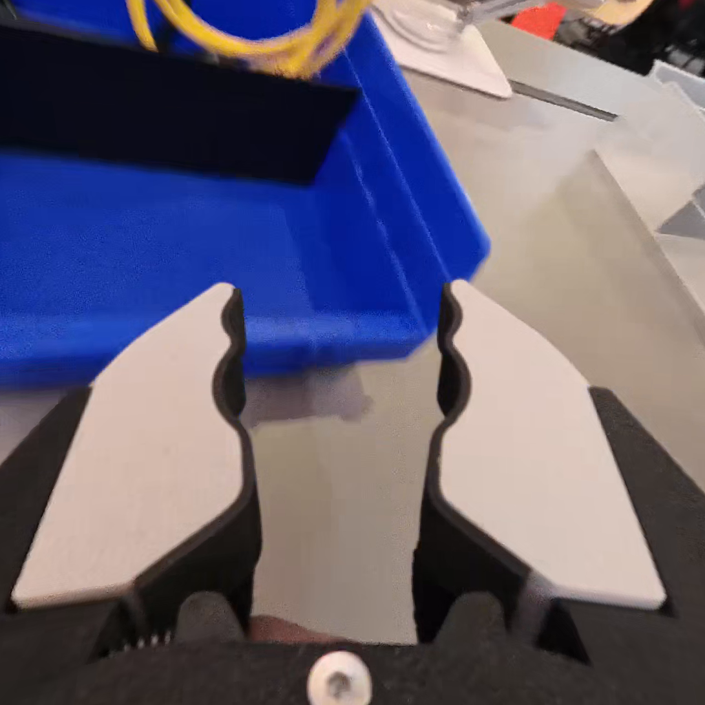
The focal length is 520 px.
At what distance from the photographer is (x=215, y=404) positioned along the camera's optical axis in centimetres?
8.8

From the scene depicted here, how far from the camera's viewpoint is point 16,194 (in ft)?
0.833

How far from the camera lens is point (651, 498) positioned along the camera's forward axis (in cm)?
7.3

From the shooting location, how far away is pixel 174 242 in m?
0.279

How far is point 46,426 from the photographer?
0.083 meters

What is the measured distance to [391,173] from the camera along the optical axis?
0.906 feet

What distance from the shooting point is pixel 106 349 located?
18.4 centimetres

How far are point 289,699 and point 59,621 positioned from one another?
0.094ft

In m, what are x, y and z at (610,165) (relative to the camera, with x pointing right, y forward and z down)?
(0.289, 0.579, -0.213)

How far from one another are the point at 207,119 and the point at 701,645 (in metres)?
0.297

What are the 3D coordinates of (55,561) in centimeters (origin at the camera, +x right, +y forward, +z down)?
(-3.7, 6.5, 2.5)

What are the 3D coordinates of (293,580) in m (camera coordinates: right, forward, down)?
(-0.025, 0.221, 0.093)

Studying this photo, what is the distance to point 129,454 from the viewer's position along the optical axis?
3.09 inches

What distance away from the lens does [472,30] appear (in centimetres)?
62.3

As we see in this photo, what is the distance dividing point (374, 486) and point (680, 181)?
46.1 centimetres
